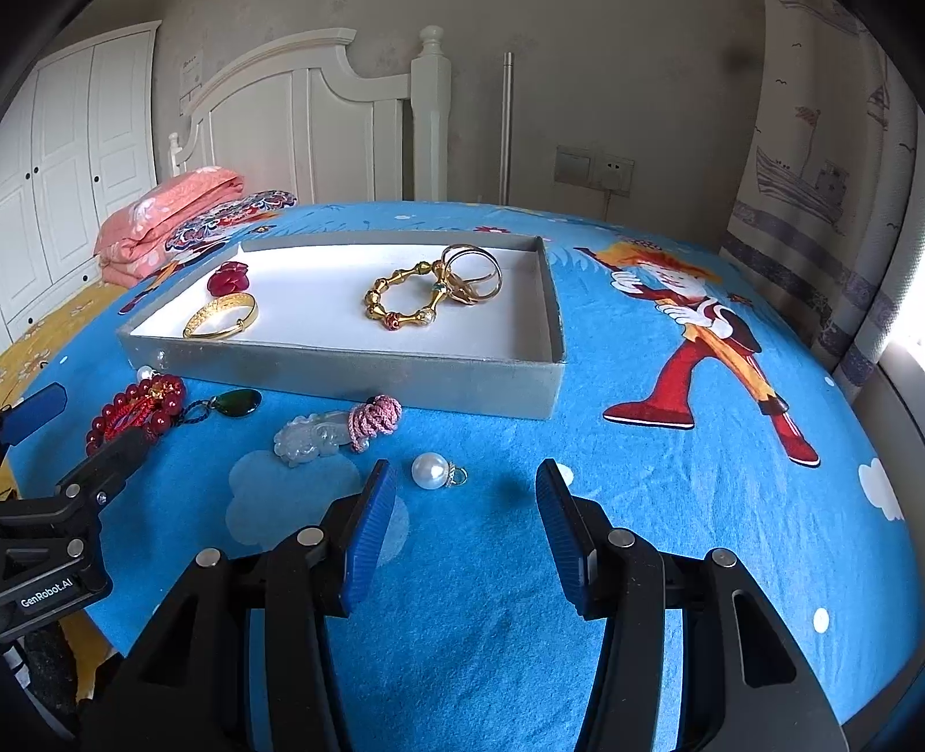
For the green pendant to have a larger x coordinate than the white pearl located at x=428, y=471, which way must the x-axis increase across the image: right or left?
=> left
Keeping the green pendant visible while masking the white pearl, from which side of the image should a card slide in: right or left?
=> right
